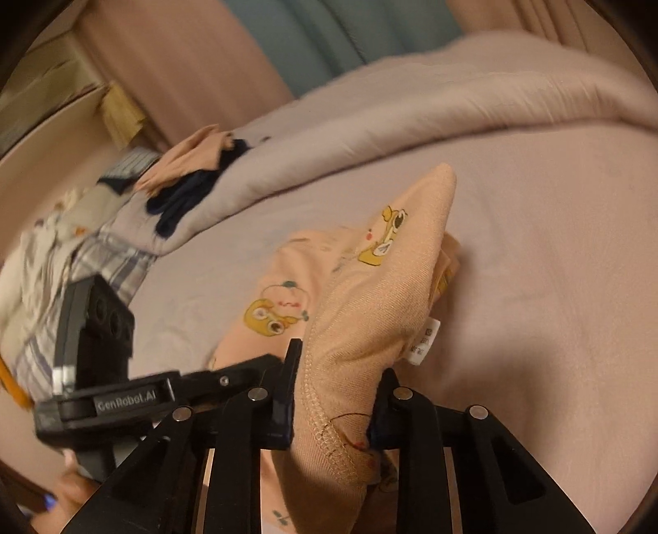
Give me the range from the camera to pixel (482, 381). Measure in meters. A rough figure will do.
approx. 0.12 meters
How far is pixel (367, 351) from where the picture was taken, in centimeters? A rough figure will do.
approx. 9 centimeters
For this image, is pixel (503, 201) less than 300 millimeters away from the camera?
yes
